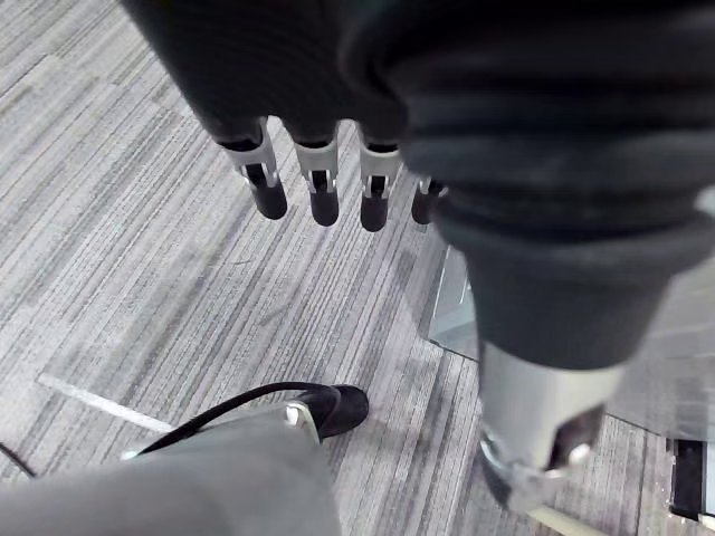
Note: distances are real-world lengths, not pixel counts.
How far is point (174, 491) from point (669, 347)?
0.366 meters

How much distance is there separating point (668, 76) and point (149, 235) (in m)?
0.630

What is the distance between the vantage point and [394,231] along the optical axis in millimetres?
634

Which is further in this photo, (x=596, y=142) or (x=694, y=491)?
(x=694, y=491)

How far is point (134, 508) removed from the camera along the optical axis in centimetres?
14.2

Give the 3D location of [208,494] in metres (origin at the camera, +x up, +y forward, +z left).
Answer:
(-0.110, 0.171, 0.080)

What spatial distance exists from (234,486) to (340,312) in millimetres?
383

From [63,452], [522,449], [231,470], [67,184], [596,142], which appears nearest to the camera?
[596,142]

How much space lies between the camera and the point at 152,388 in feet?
1.572

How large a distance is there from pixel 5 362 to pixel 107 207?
257mm

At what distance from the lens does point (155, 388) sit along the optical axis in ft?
1.575

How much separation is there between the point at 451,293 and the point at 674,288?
1.048 ft

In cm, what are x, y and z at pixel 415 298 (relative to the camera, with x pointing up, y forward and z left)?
(-3.7, 60.1, -8.6)

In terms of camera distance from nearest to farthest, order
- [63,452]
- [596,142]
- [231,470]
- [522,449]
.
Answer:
[596,142] → [522,449] → [231,470] → [63,452]

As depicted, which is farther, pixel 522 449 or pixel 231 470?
pixel 231 470

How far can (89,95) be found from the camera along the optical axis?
0.592 meters

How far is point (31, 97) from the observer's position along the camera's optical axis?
568 mm

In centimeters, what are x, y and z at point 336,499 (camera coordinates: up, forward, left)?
(-31.8, 48.4, 4.3)

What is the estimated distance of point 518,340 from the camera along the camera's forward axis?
64 mm

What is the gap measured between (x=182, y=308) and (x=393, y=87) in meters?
0.552

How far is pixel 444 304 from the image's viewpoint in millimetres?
546

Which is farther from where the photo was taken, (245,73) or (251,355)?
(251,355)

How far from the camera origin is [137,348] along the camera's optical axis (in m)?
0.491
